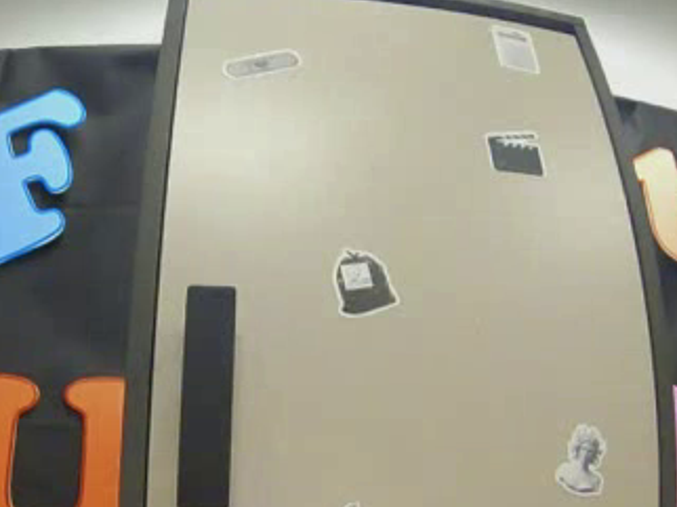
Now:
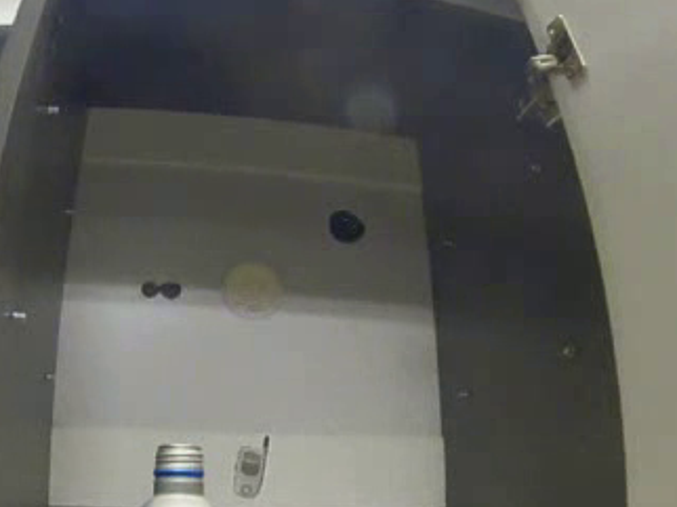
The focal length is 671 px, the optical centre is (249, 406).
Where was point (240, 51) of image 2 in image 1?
hidden
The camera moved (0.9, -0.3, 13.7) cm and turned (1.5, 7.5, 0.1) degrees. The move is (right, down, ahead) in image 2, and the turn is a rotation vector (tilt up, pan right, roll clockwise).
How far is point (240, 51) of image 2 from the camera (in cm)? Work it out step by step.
Same point in image 1: hidden, so can't triangulate
Depth ≈ 49.3 cm
